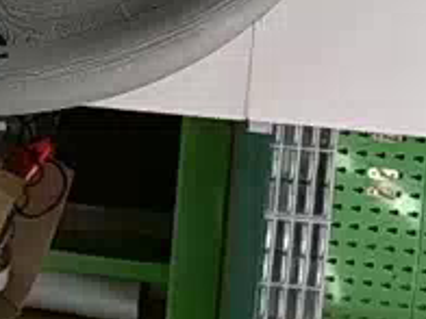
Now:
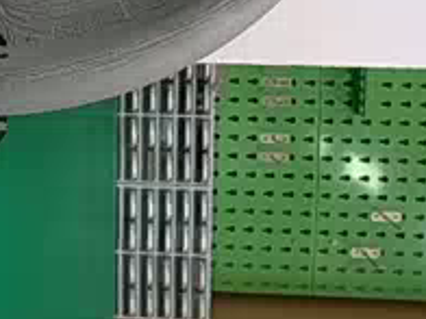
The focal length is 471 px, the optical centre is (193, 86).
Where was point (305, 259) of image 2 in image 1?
[406, 297]
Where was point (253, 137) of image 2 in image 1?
[361, 173]
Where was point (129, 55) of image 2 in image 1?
moved
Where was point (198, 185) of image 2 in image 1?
[318, 218]
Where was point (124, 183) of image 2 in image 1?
hidden
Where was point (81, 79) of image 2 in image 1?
moved
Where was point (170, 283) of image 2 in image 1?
[282, 315]
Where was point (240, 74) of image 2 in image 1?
hidden
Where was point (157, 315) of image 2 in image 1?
out of view
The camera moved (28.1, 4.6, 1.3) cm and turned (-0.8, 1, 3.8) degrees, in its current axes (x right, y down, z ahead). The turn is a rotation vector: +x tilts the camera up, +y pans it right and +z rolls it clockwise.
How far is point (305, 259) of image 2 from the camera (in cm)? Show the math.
In image 1: (406, 297)
Lens distortion: small
Corrected for the turn = (406, 297) rotated by (0.8, -1, -3.8) degrees = (408, 273)
Disparity in x = 408 - 305 = 103 px
Pixels from centre = 408 - 193 = 215 px
Depth = (focal length * move right - pixels from centre * move ahead) / disparity = (471 * 28.1 - 215 * 1.3) / 103 = (13235.1 - 279.5) / 103 = 12955.6 / 103 = 125.8 cm
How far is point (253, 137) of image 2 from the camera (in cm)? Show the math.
In image 1: (361, 173)
Lens distortion: small
Corrected for the turn = (361, 173) rotated by (0.8, -1, -3.8) degrees = (357, 155)
Disparity in x = 357 - 253 = 104 px
Pixels from centre = 357 - 193 = 164 px
Depth = (focal length * move right - pixels from centre * move ahead) / disparity = (471 * 28.1 - 164 * 1.3) / 104 = (13235.1 - 213.2) / 104 = 13021.9 / 104 = 125.2 cm
